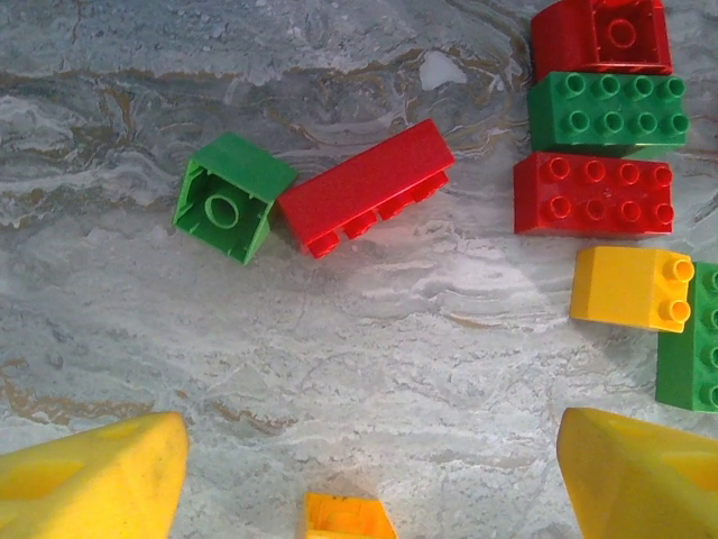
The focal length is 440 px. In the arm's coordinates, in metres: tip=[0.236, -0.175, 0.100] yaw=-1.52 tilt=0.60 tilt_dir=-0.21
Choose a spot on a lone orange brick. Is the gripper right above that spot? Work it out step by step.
Lone orange brick: at (348, 519)
Spot straight below the gripper: (333, 384)
Error right in the picture ≈ 0.004 m
Error up in the picture ≈ -0.046 m
Picture right, in the arm's axes = (cos(yaw), sin(yaw)) = (cos(-1.52), sin(-1.52)) = (0.051, -0.999)
Picture up, in the arm's axes = (-sin(yaw), cos(yaw)) = (0.999, 0.051)
Move = error right × picture right + error up × picture up = 0.004 × (0.051, -0.999) + (-0.046) × (0.999, 0.051) = (-0.046, -0.006) m
Target = tip + move = (0.236, -0.175) + (-0.046, -0.006) = (0.190, -0.181) m
Distance to move = √((-0.046)² + (-0.006)²) = 0.046 m
Lined up (within 0.02 m)? 0.046 ≥ 0.02, so no
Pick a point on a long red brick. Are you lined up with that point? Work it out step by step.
Long red brick: at (365, 189)
Spot straight below the gripper: (333, 384)
Error right in the picture ≈ 0.008 m
Error up in the picture ≈ 0.071 m
Picture right, in the arm's axes = (cos(yaw), sin(yaw)) = (cos(-1.52), sin(-1.52)) = (0.051, -0.999)
Picture up, in the arm's axes = (-sin(yaw), cos(yaw)) = (0.999, 0.051)
Move = error right × picture right + error up × picture up = 0.008 × (0.051, -0.999) + 0.071 × (0.999, 0.051) = (0.071, -0.004) m
Target = tip + move = (0.236, -0.175) + (0.071, -0.004) = (0.307, -0.179) m
Distance to move = √(0.071² + (-0.004)²) = 0.071 m
Lined up (within 0.02 m)? 0.071 ≥ 0.02, so no
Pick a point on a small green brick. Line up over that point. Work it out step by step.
Small green brick: at (230, 197)
Spot straight below the gripper: (333, 384)
Error right in the picture ≈ -0.040 m
Error up in the picture ≈ 0.068 m
Picture right, in the arm's axes = (cos(yaw), sin(yaw)) = (cos(-1.52), sin(-1.52)) = (0.051, -0.999)
Picture up, in the arm's axes = (-sin(yaw), cos(yaw)) = (0.999, 0.051)
Move = error right × picture right + error up × picture up = -0.040 × (0.051, -0.999) + 0.068 × (0.999, 0.051) = (0.066, 0.043) m
Target = tip + move = (0.236, -0.175) + (0.066, 0.043) = (0.302, -0.132) m
Distance to move = √(0.066² + 0.043²) = 0.079 m
Lined up before moving (within 0.02 m)? 0.079 ≥ 0.02, so no
